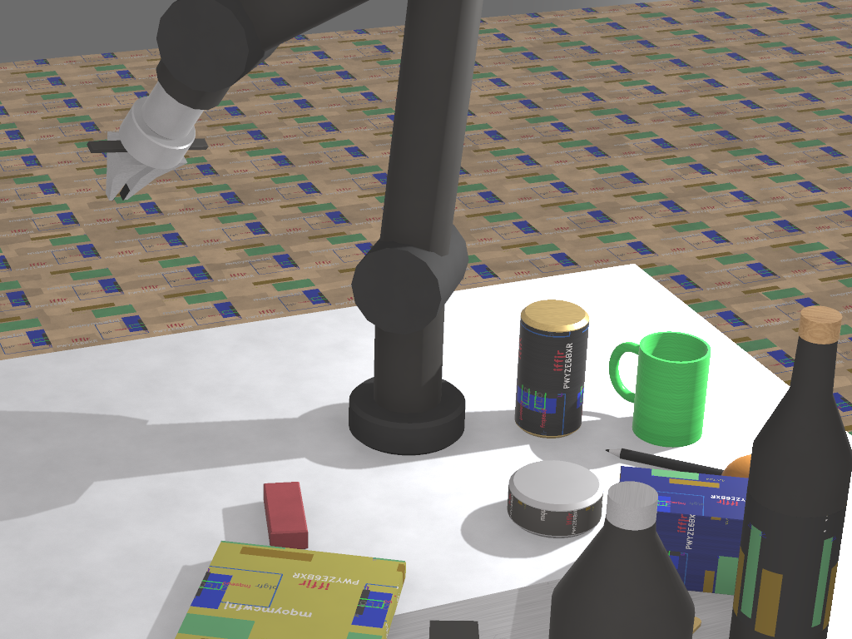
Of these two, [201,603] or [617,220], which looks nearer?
[201,603]

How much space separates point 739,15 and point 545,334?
488.6 cm

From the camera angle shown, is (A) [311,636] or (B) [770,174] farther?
(B) [770,174]

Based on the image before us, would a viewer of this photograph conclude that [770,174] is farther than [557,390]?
Yes

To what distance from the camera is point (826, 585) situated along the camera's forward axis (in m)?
1.420

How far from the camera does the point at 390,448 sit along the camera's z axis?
1.747 m

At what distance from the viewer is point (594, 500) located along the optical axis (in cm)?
162.7

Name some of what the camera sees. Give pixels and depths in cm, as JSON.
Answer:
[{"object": "bottle", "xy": [795, 498], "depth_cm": 137.7}, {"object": "pen", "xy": [664, 462], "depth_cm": 174.0}]

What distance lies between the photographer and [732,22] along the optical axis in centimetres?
633.0

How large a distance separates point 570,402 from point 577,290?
34.9 cm

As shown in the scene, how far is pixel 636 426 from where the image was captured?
1.797 m

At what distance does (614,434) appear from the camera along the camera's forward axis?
1.802m

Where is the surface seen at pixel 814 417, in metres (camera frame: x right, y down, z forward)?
(0.288, 0.072, 1.365)

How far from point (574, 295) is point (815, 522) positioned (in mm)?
739

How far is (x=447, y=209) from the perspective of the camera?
167.3 cm

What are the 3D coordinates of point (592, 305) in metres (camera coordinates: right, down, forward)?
(0.187, -0.015, 2.068)

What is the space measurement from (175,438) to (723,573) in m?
0.547

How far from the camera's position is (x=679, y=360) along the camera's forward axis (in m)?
1.813
